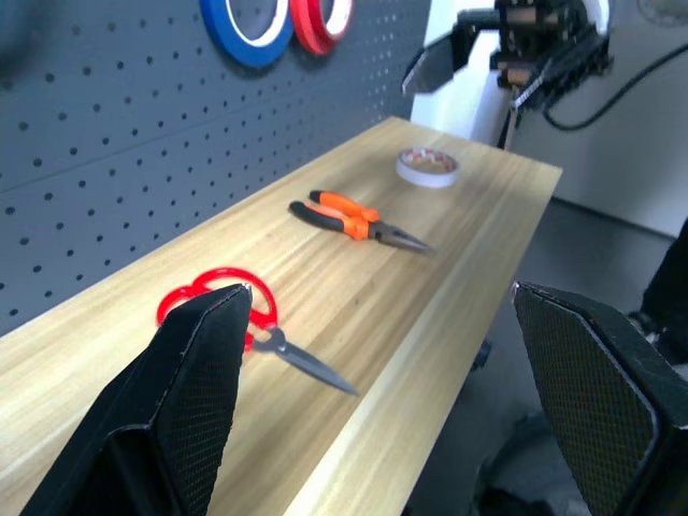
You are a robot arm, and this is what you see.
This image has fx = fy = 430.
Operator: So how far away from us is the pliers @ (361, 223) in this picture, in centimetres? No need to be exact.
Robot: 43
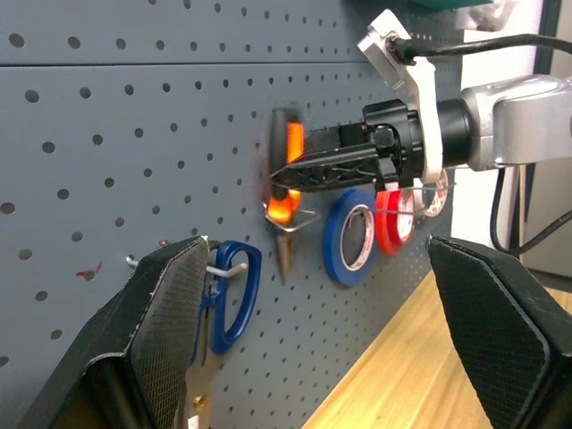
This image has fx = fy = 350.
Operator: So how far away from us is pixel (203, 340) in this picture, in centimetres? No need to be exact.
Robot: 26
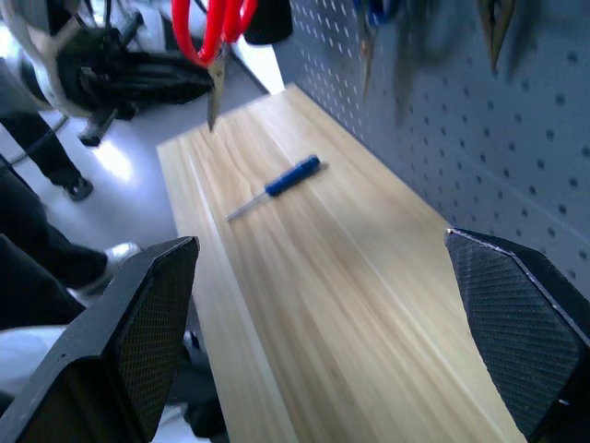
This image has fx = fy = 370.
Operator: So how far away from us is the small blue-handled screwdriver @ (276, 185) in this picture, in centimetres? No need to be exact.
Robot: 50
